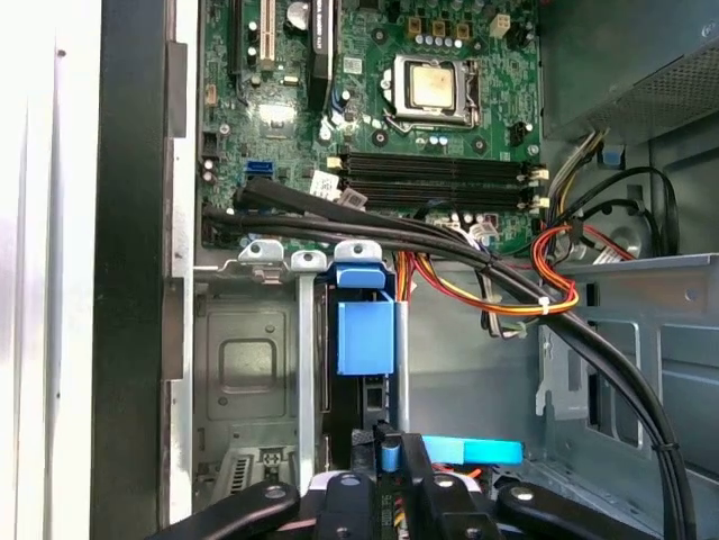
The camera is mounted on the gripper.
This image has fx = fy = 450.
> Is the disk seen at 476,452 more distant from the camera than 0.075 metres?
Yes
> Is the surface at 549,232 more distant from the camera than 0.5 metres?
No
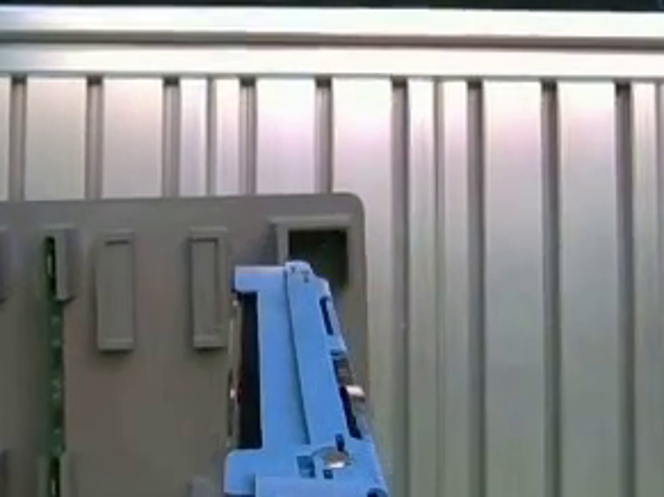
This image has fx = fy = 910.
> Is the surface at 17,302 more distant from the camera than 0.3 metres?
Yes
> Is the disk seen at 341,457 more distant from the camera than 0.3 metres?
No
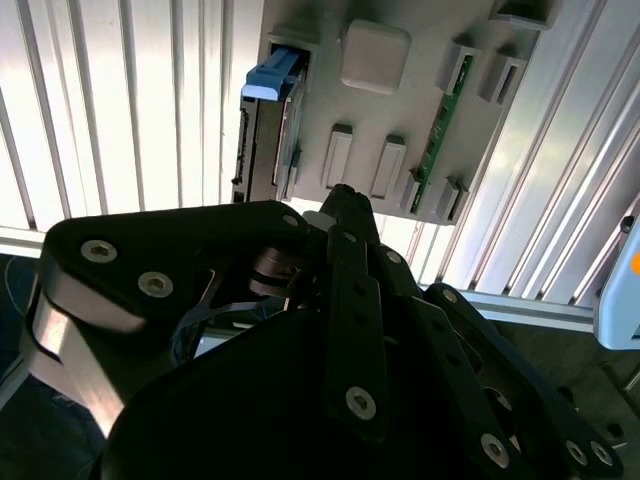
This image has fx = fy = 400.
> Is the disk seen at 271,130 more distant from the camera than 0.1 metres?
Yes
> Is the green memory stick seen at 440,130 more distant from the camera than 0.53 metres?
No
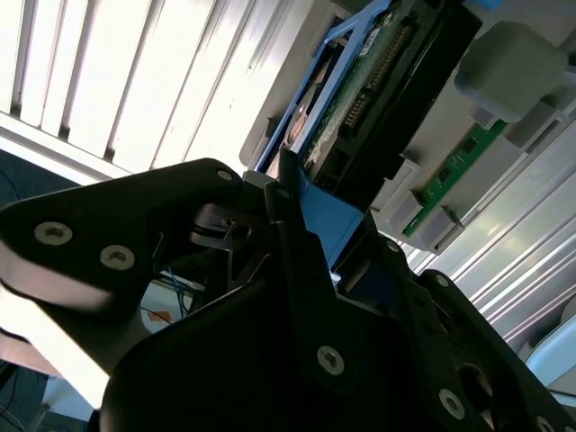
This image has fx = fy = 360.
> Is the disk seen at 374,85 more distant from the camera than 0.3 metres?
No
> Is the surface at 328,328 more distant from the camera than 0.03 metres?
Yes
